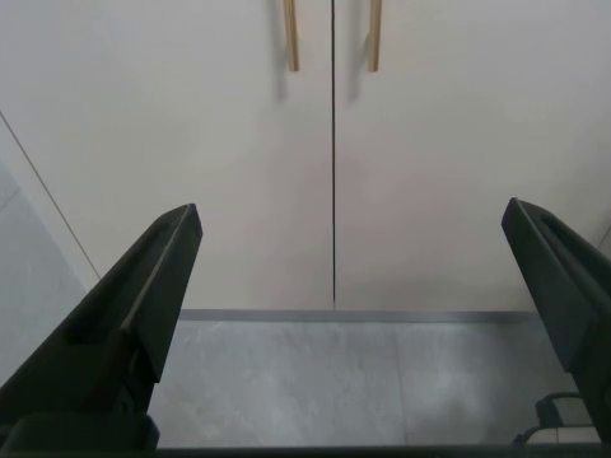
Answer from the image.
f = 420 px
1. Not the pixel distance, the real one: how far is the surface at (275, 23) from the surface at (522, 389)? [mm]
749 mm
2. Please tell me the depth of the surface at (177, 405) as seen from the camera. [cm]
78 cm
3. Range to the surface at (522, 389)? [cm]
76 cm
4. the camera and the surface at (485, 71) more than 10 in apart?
yes
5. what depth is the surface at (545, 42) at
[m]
0.42 m
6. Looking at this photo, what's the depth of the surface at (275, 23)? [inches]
17 in
